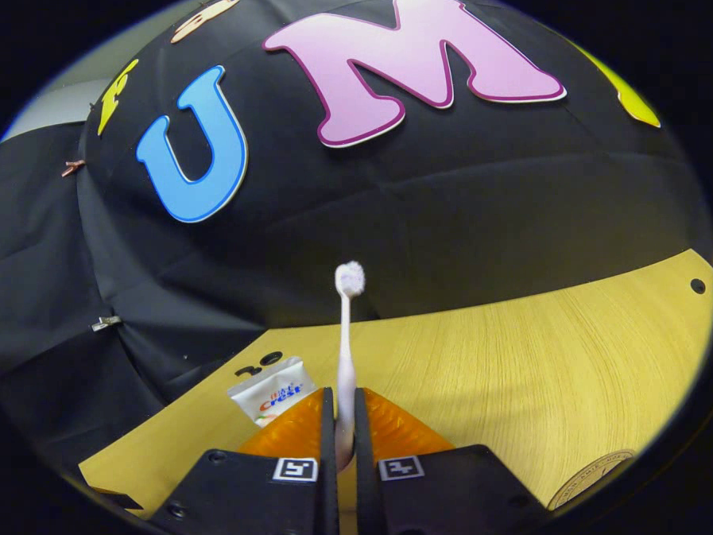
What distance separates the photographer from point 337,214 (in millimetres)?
354

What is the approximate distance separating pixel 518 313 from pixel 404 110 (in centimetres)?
33.6

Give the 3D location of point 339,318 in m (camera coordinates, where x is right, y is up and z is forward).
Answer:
(-0.030, -0.108, 0.470)

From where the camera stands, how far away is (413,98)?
24.3 cm

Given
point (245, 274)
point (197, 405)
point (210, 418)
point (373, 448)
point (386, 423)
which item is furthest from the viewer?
point (245, 274)

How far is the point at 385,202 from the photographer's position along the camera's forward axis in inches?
12.90

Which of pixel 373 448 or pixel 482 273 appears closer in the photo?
pixel 373 448

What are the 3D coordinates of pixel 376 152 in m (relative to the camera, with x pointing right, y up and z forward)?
(0.028, 0.166, 0.295)

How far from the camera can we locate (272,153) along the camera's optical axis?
0.325 metres

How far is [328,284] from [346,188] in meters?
0.188

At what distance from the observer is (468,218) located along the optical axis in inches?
12.11

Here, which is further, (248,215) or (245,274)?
(245,274)

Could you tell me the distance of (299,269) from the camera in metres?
0.427

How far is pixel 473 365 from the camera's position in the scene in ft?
0.812

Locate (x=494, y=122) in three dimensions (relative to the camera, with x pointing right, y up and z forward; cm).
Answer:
(17.5, 20.2, 23.1)

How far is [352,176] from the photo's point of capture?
319 mm

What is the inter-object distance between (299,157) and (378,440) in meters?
0.360

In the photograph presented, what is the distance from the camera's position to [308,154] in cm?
31.7

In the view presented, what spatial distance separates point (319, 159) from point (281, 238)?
0.523 feet

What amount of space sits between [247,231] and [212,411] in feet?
1.136

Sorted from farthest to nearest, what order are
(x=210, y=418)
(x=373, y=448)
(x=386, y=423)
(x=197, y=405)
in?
(x=197, y=405) > (x=210, y=418) > (x=386, y=423) > (x=373, y=448)

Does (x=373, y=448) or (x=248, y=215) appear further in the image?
(x=248, y=215)

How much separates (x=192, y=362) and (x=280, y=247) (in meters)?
0.501
